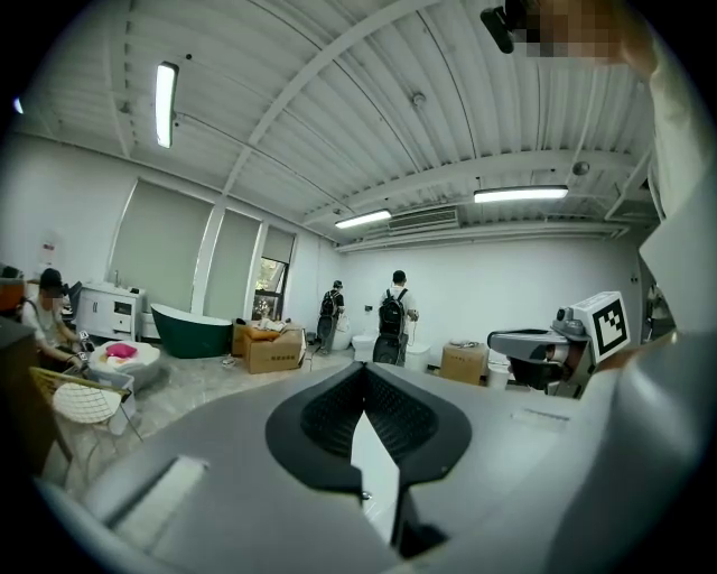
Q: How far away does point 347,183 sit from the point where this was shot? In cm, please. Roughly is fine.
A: roughly 225 centimetres
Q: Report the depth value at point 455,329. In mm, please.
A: roughly 2758 millimetres
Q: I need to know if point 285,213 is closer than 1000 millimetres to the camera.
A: no
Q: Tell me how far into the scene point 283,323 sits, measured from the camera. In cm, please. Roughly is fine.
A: roughly 239 centimetres
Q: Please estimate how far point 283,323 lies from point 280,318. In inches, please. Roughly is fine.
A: roughly 47 inches
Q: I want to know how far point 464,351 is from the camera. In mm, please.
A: roughly 2006 millimetres
